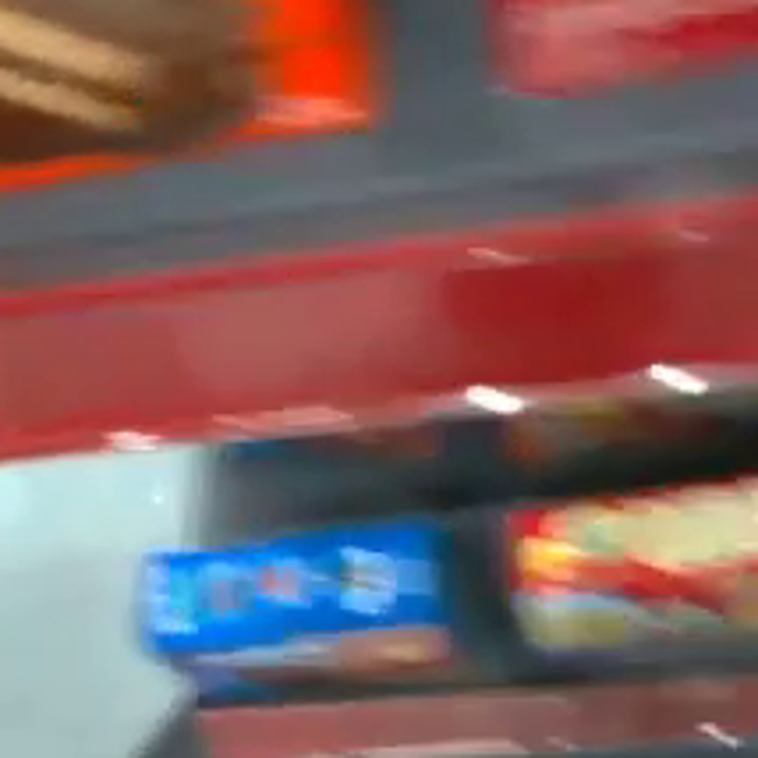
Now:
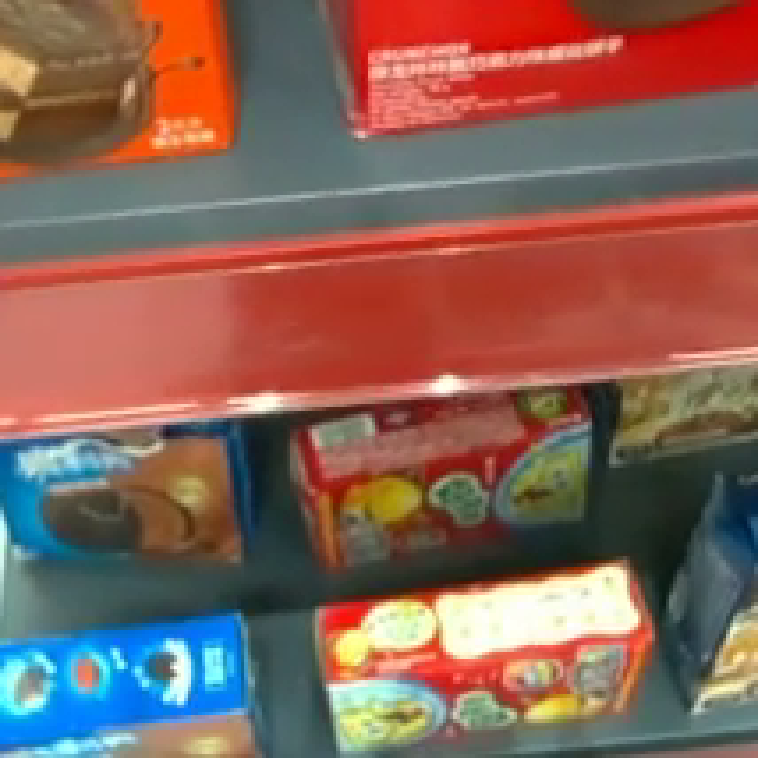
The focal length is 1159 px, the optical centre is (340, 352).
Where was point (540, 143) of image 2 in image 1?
[742, 99]
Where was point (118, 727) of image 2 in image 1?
[312, 635]
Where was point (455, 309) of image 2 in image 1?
[636, 307]
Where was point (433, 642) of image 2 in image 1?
[634, 553]
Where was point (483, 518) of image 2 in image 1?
[694, 413]
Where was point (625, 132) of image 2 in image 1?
out of view
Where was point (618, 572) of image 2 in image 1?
out of view
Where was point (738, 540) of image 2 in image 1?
out of view
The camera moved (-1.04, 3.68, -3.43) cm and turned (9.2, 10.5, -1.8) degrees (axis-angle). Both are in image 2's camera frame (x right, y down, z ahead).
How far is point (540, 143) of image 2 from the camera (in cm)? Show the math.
Same point in image 1: (742, 99)
Lens distortion: small
Corrected for the turn = (742, 99) rotated by (-9.2, -10.5, 1.8) degrees = (514, 305)
Shift in y = 305 - 143 = 162 px
Pixels from centre = 305 - 352 = -47 px
Depth = (focal length × move down - pixels from centre × move ahead) / shift = (1159 × 3.68 - (-47) × (-3.43)) / 162 = (4265.12 - 161.21) / 162 = 4103.91 / 162 = 25.3 cm
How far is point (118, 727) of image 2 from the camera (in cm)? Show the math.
Same point in image 1: (312, 635)
Lens distortion: small
Corrected for the turn = (312, 635) rotated by (-9.2, -10.5, 1.8) degrees = (75, 847)
Shift in y = 847 - 727 = 120 px
Pixels from centre = 847 - 352 = 495 px
Depth = (focal length × move down - pixels from centre × move ahead) / shift = (1159 × 3.68 - 495 × (-3.43)) / 120 = (4265.12 - (-1697.85)) / 120 = 5962.97 / 120 = 49.7 cm
